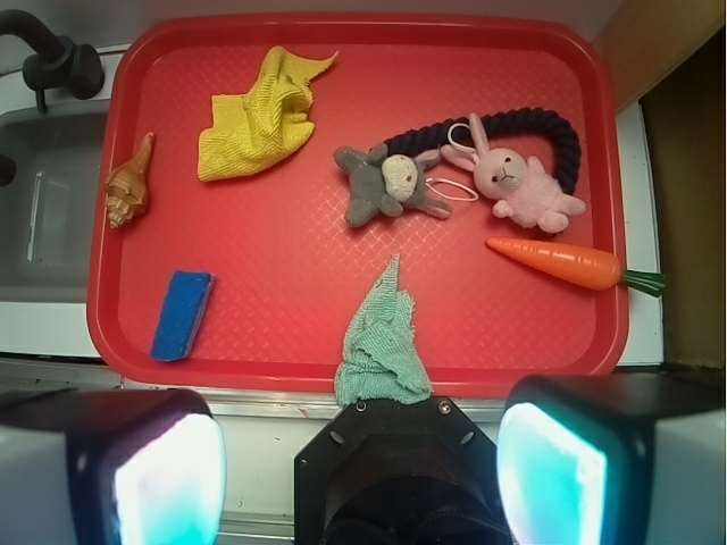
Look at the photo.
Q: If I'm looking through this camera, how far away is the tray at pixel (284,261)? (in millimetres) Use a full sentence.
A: The camera is separated from the tray at pixel (284,261) by 285 mm.
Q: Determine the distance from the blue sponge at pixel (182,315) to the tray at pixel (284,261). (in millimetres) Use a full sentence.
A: Going straight from the blue sponge at pixel (182,315) to the tray at pixel (284,261) covers 84 mm.
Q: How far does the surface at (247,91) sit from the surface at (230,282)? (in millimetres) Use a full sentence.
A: The surface at (247,91) lies at a distance from the surface at (230,282) of about 157 mm.
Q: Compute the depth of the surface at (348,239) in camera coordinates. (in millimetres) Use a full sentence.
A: The distance between the lens and the surface at (348,239) is 285 mm.
